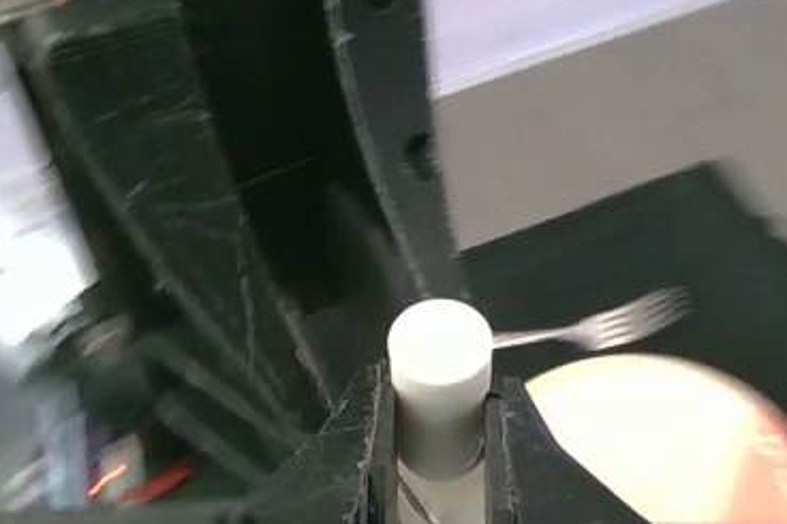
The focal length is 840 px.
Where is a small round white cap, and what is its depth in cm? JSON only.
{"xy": [439, 338], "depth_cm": 12.7}
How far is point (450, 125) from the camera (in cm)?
68.8
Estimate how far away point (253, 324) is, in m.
0.145
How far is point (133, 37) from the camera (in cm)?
13.1
